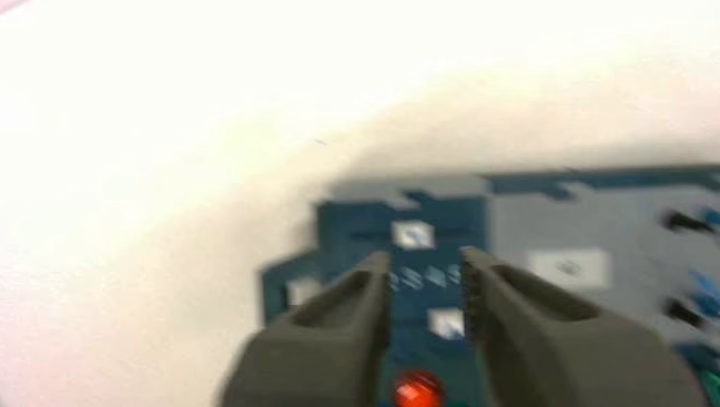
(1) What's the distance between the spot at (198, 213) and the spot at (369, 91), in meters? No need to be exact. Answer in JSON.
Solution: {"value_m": 0.17}
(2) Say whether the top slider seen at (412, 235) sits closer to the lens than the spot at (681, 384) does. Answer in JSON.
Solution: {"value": false}
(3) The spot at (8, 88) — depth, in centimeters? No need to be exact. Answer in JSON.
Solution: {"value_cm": 41}
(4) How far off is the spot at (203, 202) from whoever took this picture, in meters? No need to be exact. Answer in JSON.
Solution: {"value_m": 0.40}
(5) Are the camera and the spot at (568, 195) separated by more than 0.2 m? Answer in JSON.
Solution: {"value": true}
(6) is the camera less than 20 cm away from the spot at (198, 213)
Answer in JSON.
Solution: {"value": false}
